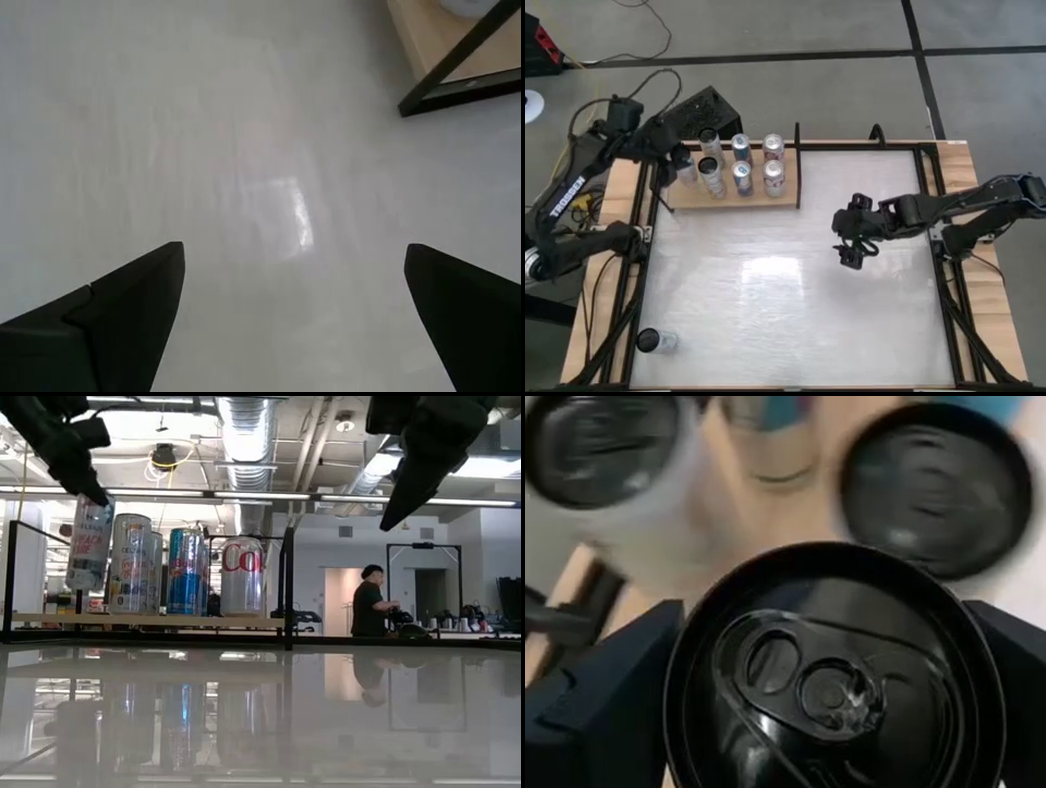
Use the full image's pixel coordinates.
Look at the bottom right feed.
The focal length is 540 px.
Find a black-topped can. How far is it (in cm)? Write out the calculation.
Pixel: (935, 491)
Edges: (851, 447), (1026, 529)
Span in the image = sqrt((1026 - 851)^2 + (529 - 447)^2) = 193 px
True span: about 5.3 cm
Distance = focal length * true span / span in the image = 540 * 5.3 / 193 = 14.8 cm
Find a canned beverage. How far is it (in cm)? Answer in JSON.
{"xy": [831, 699], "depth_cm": 8.4}
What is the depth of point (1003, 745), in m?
0.082
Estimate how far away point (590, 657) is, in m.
0.080
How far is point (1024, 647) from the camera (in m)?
0.082
